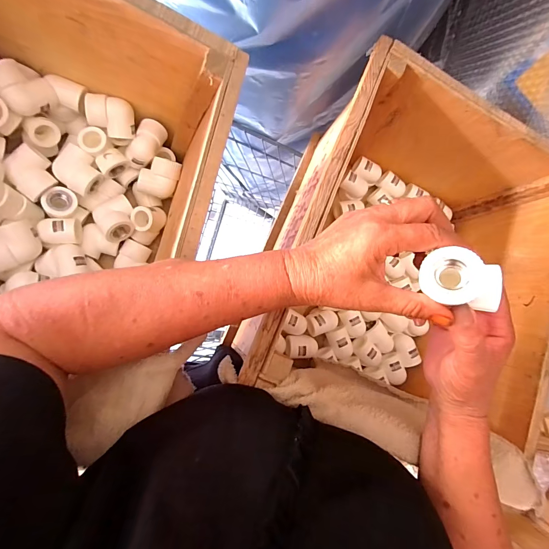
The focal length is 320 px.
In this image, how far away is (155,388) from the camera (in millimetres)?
275

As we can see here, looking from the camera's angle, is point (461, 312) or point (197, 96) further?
point (197, 96)

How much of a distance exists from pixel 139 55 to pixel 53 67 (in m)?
0.14

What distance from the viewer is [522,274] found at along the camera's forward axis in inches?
17.92

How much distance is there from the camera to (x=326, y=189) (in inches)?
13.13

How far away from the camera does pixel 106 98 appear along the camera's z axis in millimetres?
394

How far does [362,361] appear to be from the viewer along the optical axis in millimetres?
540

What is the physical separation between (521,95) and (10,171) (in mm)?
672

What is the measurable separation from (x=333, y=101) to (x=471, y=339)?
0.41 m

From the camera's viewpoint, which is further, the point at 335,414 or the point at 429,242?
the point at 335,414

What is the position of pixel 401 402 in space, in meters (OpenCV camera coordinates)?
(0.155, 0.155, 0.404)

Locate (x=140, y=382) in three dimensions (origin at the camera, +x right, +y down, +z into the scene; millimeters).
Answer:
(-110, 89, 271)

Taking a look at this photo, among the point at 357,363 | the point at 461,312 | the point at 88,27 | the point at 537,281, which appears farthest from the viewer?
the point at 357,363

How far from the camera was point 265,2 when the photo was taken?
300 mm

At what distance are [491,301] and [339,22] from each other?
1.075 feet

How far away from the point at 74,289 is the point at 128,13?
0.26 meters

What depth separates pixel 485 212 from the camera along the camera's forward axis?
0.55 metres

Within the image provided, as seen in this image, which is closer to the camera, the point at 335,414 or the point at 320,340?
the point at 335,414

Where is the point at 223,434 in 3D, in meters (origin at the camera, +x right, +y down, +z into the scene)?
(-0.037, 0.115, 0.240)

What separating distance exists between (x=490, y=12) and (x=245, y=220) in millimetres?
648

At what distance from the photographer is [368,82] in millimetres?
352

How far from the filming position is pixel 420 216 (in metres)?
0.24

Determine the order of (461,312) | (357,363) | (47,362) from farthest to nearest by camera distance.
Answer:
(357,363) > (461,312) > (47,362)
